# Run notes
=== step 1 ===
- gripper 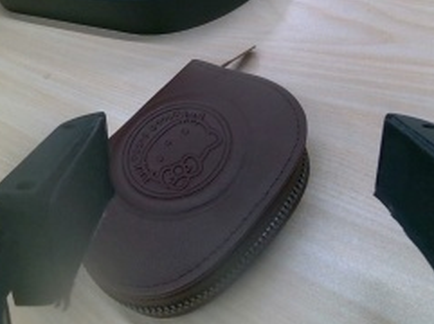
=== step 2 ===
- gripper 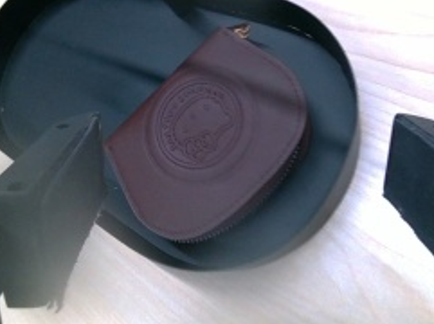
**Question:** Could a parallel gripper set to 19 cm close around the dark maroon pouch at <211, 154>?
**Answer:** Yes.

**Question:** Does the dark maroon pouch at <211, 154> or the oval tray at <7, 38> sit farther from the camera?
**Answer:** The oval tray.

